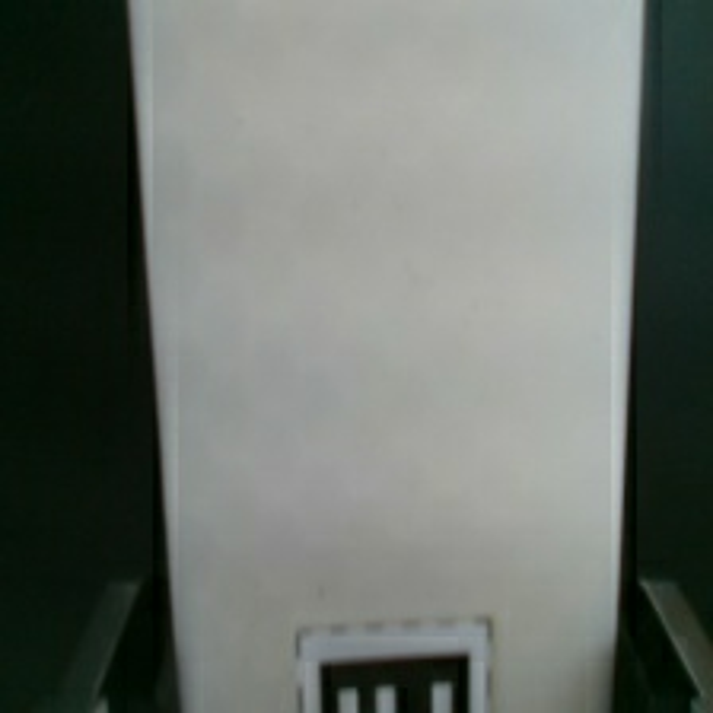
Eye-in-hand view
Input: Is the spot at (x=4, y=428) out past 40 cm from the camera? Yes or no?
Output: no
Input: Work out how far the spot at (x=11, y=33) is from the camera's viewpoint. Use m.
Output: 0.188
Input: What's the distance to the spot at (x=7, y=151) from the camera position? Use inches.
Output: 7.6
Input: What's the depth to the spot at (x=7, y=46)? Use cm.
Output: 18.8
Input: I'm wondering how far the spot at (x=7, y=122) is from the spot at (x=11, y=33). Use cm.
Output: 1.9
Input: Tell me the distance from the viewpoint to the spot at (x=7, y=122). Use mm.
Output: 192
